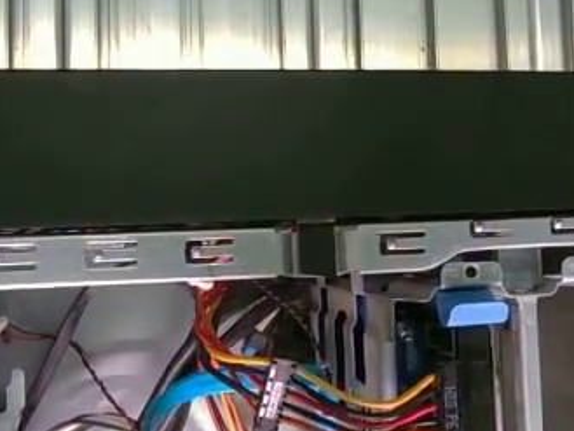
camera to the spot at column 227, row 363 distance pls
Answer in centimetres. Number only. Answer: 17
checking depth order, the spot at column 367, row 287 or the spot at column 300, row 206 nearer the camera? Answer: spot at column 300, row 206
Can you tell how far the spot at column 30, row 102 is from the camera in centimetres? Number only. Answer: 15
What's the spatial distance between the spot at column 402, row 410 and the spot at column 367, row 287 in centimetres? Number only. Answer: 5
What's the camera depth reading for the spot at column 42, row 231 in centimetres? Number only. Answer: 16
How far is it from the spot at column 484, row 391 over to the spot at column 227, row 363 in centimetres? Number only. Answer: 7
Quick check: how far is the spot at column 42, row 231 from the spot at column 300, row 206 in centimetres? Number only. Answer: 6
